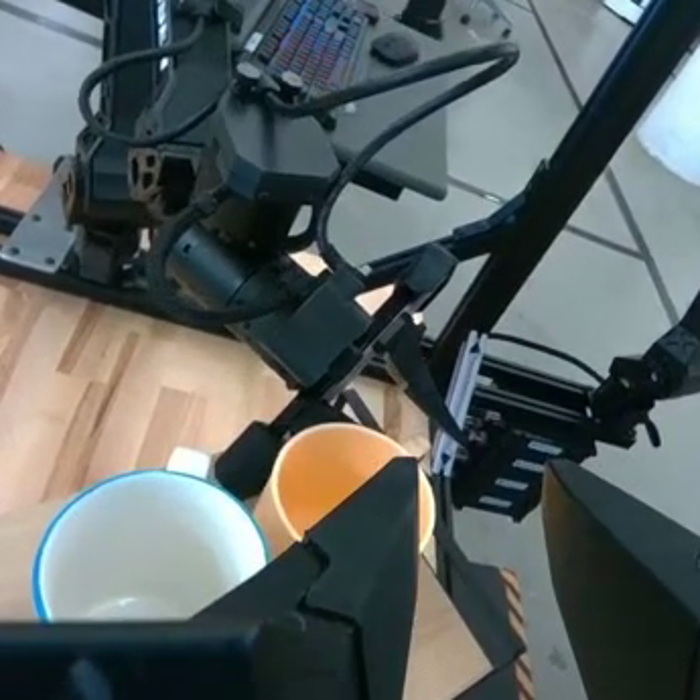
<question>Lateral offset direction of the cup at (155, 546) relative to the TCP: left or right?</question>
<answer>Left</answer>
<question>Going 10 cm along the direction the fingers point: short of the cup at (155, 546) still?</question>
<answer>Yes</answer>
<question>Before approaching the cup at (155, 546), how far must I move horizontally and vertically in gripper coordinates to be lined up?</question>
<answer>Left: 12.9 cm and down: 11.5 cm</answer>
